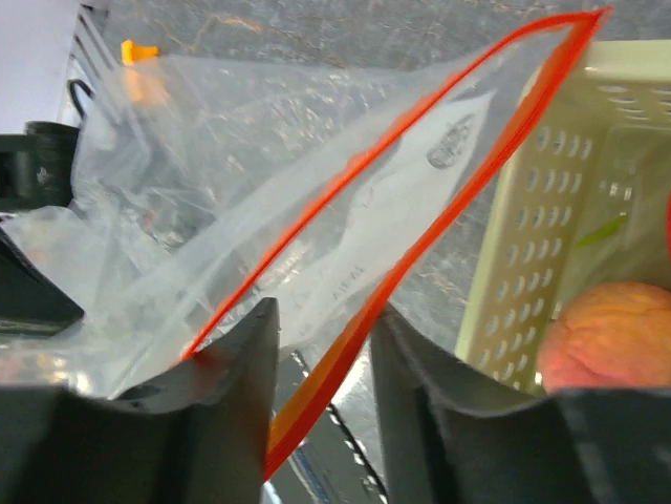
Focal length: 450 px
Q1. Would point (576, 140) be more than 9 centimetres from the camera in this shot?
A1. yes

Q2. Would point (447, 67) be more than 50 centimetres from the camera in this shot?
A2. no

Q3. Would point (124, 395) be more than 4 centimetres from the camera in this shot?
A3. yes

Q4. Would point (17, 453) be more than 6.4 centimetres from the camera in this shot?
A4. no

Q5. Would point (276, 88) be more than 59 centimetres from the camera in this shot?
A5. no

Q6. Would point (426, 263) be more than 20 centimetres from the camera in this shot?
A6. yes

